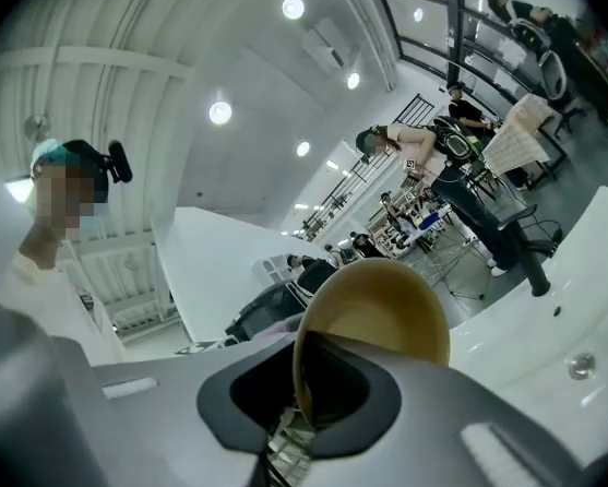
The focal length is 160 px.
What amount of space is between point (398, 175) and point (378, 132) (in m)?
5.127

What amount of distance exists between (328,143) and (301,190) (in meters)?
2.369

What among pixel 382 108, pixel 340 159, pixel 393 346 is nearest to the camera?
pixel 393 346

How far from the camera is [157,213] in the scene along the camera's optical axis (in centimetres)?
140.4

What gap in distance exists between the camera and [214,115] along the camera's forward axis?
10.396ft

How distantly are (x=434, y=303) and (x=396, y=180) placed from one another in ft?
20.980

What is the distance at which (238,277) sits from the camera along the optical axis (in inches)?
104.66

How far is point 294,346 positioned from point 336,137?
763.7 centimetres

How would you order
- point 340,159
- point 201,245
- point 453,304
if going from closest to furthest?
point 453,304 → point 201,245 → point 340,159

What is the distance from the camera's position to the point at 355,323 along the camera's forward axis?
0.409 feet

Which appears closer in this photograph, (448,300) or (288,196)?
(448,300)

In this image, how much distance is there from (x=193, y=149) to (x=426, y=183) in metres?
5.351

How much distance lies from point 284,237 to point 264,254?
1.073m

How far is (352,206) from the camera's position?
20.200 feet

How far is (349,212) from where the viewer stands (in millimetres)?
6214

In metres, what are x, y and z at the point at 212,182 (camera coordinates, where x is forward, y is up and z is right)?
(5.005, 2.058, -3.074)

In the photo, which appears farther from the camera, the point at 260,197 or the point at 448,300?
the point at 260,197

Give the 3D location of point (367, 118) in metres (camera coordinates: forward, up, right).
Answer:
(5.250, 4.786, 2.387)

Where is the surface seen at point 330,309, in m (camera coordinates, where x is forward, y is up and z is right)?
(0.121, -0.051, 0.020)

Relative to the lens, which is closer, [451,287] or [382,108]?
[451,287]

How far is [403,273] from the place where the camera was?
0.383ft

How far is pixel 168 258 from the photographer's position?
1334 millimetres

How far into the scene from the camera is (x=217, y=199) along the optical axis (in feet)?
18.472
